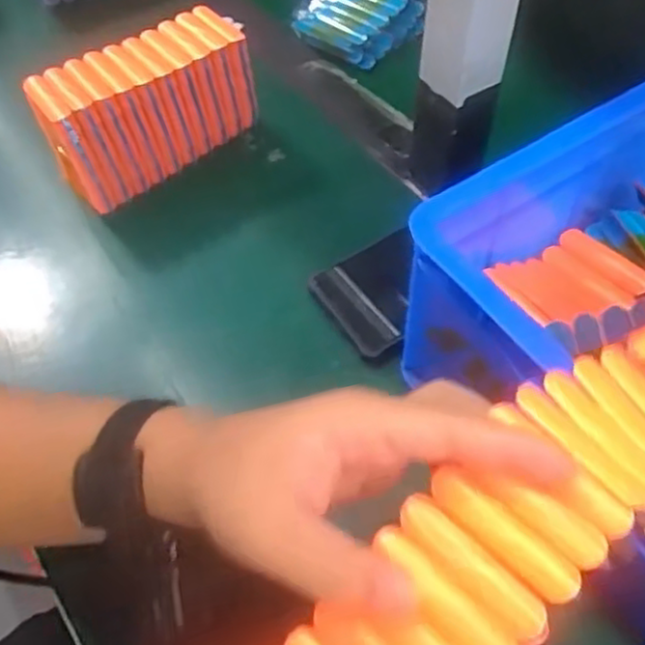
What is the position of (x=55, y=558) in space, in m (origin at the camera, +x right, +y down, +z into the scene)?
(-0.145, 0.127, 0.411)

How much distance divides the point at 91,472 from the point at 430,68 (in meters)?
0.327

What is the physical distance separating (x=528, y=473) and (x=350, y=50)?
49.9 cm

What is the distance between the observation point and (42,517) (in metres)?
0.356

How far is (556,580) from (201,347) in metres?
0.311

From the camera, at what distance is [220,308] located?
51.9 centimetres

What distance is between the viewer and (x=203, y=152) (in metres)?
0.595

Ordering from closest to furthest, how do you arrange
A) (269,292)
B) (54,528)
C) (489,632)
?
(489,632) → (54,528) → (269,292)

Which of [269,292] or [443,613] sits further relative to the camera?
[269,292]

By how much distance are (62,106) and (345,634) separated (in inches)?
15.95

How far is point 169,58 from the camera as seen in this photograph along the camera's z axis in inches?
20.91

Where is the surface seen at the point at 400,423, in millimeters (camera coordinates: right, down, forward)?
(30, 38, 278)

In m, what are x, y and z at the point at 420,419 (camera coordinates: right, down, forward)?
(0.037, 0.036, 0.277)

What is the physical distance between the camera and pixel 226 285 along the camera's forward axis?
0.527 metres

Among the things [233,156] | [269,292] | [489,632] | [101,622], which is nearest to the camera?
[489,632]

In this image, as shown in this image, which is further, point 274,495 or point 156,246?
point 156,246

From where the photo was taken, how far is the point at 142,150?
0.554 m

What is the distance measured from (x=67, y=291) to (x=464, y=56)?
0.329m

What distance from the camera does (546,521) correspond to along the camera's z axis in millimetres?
267

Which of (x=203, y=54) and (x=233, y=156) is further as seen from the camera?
(x=233, y=156)

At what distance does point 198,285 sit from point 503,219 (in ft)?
0.771

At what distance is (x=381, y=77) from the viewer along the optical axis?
26.43 inches

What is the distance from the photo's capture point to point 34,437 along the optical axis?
14.01 inches
